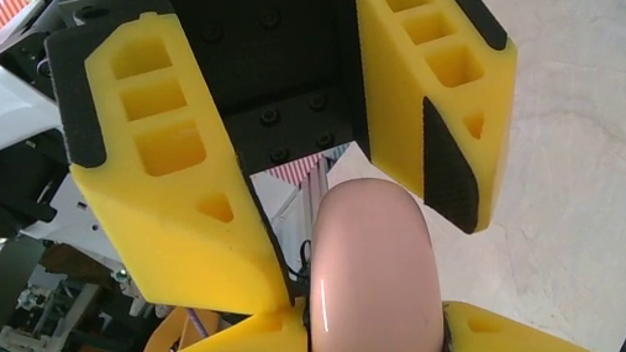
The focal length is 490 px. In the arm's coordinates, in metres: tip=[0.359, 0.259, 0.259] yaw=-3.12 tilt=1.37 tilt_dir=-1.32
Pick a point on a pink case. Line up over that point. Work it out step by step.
Pink case: pixel (371, 319)
Going straight down, the gripper lands at: (379, 329)
Gap right in the image ~ 0.018 m
Gap up in the image ~ -0.010 m (measured parallel to the ground, though from here the point appears above the landing spot)
Image right, in the arm's axes = (cos(yaw), sin(yaw)) = (cos(-3.12), sin(-3.12)) = (-1.000, -0.022)
Image up, in the arm's axes = (-sin(yaw), cos(yaw)) = (0.022, -1.000)
Move = gap right * image right + gap up * image up = 0.018 * (-1.000, -0.022) + (-0.010) * (0.022, -1.000) = (-0.018, 0.010) m
Goal = tip + move = (0.359, 0.259) + (-0.018, 0.010) = (0.341, 0.269) m
Length of the move = sqrt((-0.018)**2 + 0.010**2) = 0.021 m
Lined up before moving (within 0.02 m)? 0.021 >= 0.02, so no
